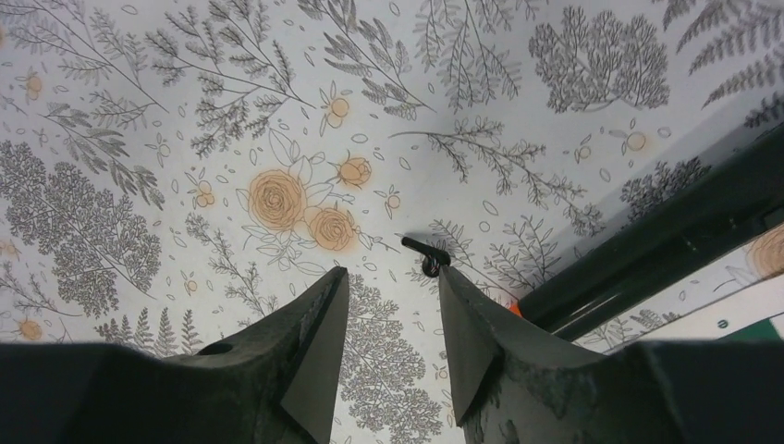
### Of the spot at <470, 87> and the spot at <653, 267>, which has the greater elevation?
the spot at <653, 267>

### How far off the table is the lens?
23.5 centimeters

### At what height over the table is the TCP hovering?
9.5 centimeters

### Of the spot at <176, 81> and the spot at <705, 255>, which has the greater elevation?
the spot at <705, 255>

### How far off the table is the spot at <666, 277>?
3.1 centimeters

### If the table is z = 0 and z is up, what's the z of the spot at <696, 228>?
3.1 centimeters

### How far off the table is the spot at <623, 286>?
3.0 centimeters

